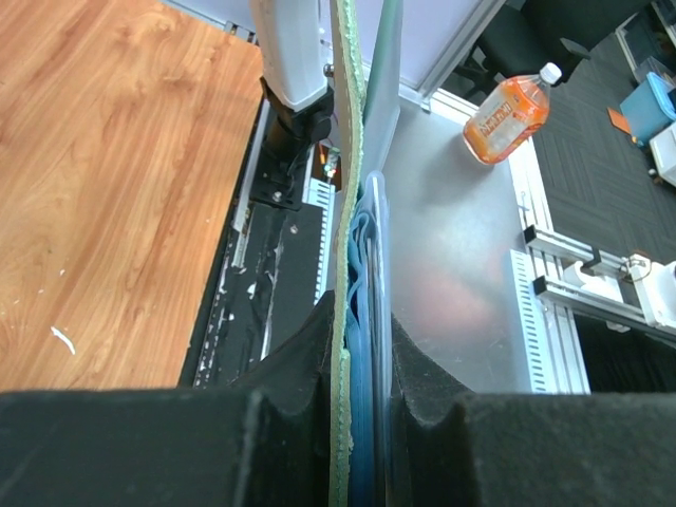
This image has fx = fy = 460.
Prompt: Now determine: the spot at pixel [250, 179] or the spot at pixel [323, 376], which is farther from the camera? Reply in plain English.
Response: The spot at pixel [250, 179], I'd say.

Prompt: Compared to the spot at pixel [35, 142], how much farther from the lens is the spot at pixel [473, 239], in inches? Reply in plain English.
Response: 9.2 in behind.

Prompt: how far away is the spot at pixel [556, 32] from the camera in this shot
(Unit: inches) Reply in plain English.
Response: It's 82.3 in away.

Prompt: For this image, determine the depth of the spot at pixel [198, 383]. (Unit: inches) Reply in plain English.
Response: The depth is 18.6 in.

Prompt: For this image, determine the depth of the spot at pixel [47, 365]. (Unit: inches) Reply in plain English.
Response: Around 16.8 in.

